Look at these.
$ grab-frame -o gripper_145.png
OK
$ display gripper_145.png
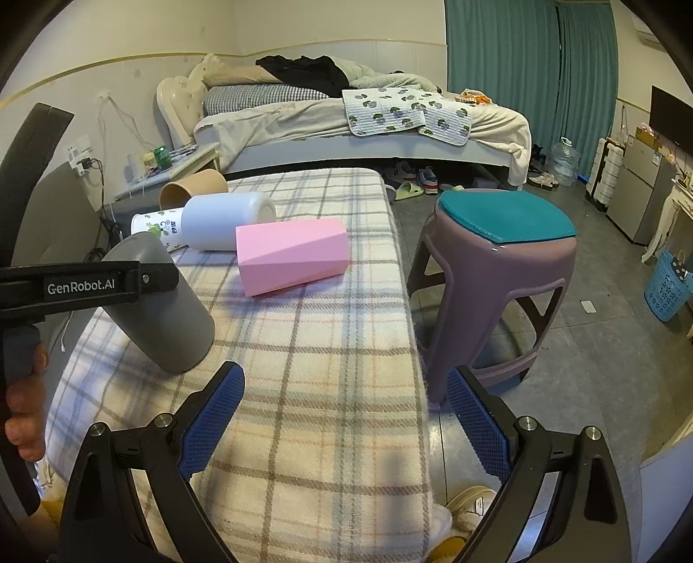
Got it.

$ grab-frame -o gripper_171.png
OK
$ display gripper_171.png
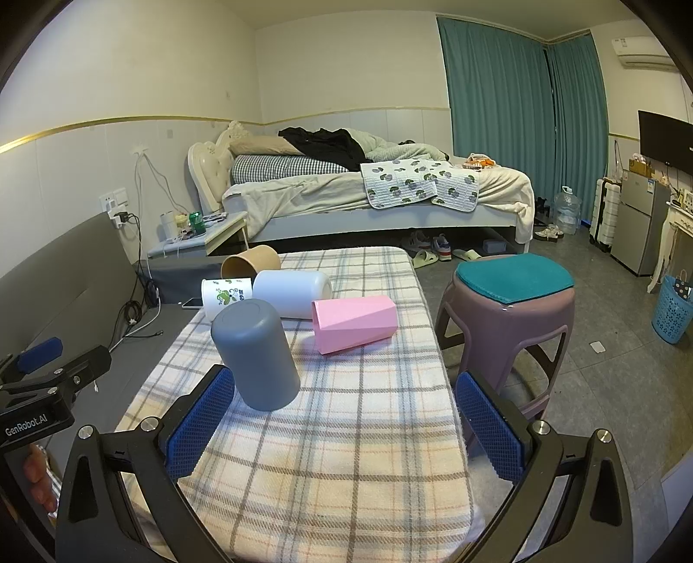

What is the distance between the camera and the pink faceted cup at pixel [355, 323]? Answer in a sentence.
From the viewpoint of this photo, the pink faceted cup at pixel [355, 323] is 29.8 centimeters away.
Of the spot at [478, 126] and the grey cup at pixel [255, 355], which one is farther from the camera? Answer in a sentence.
From the camera's viewpoint, the farther of the grey cup at pixel [255, 355] and the spot at [478, 126] is the spot at [478, 126].
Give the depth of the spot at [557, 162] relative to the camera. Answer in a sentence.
The depth at the spot at [557, 162] is 236.0 centimeters.
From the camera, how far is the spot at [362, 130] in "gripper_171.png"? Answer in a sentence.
The camera is separated from the spot at [362, 130] in "gripper_171.png" by 250.0 centimeters.
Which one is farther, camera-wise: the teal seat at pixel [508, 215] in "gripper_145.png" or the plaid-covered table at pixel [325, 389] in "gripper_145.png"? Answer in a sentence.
Out of the teal seat at pixel [508, 215] in "gripper_145.png" and the plaid-covered table at pixel [325, 389] in "gripper_145.png", the one further from the camera is the teal seat.
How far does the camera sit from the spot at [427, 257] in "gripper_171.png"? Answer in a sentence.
The z-distance from the camera to the spot at [427, 257] in "gripper_171.png" is 162.2 centimeters.
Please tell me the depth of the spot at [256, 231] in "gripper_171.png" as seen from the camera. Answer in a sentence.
Seen from the camera, the spot at [256, 231] in "gripper_171.png" lies at a depth of 153.1 centimeters.
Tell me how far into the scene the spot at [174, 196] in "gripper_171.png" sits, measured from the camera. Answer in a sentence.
Along the camera's viewing axis, the spot at [174, 196] in "gripper_171.png" is 124.4 centimeters out.
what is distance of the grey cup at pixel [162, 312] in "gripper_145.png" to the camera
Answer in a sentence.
Relative to the camera, the grey cup at pixel [162, 312] in "gripper_145.png" sits at a depth of 15.3 centimeters.
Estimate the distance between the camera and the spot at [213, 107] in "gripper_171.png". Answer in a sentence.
From where the picture was taken, the spot at [213, 107] in "gripper_171.png" is about 151.5 centimeters away.
